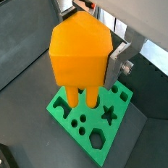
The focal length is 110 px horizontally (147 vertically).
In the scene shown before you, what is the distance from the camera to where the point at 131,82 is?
1.428ft

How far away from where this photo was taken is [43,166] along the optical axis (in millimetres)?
371

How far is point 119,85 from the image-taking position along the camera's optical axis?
0.439 m

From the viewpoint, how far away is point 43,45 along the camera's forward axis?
54.6cm

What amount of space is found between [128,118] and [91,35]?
0.390m

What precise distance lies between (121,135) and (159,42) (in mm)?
399

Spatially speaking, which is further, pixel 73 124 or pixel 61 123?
pixel 73 124

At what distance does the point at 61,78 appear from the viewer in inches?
5.19

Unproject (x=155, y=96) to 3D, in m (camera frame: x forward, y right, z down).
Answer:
(0.387, 0.246, 0.033)

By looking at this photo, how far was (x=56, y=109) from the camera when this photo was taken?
39.5cm

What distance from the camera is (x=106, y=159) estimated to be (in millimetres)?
385

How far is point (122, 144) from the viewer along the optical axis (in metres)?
0.406

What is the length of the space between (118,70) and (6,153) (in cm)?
40.5

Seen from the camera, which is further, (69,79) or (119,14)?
(69,79)

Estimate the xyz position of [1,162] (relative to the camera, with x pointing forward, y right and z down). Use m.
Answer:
(0.363, -0.268, 0.191)

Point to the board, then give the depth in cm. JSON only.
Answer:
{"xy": [90, 116], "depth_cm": 38.9}

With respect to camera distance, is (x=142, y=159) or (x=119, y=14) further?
(x=142, y=159)
